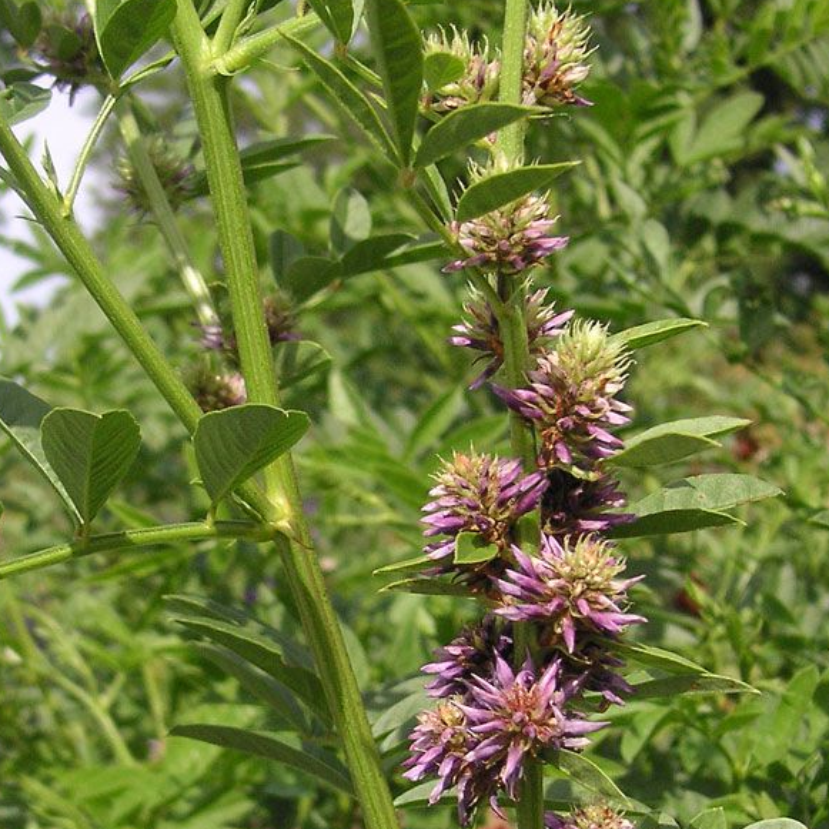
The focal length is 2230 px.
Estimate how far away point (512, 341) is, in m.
0.333
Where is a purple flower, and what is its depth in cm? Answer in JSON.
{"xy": [575, 397], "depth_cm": 32.3}
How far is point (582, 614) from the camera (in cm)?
32.2
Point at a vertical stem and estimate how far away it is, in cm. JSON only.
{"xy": [522, 447], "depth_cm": 33.3}
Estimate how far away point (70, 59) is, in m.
0.431
